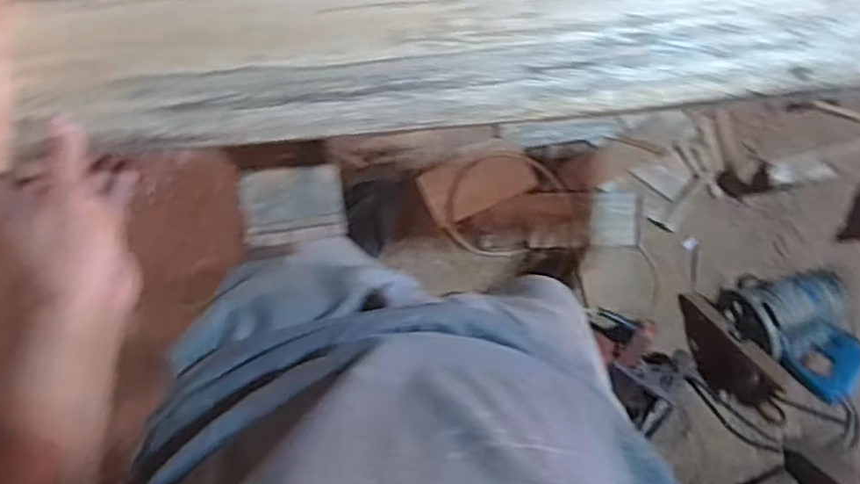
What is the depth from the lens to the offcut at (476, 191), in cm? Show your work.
Edges: (423, 206), (531, 160)
True span parallel to the image plane ≈ 22.3 cm
Apparent span = √((531 − 423)² + (206 − 160)²) = 117 px
Focal length ≈ 700 px
Distance from the camera = focal length × true span ÷ apparent span = 700 × 22.3 ÷ 117 = 133.4 cm
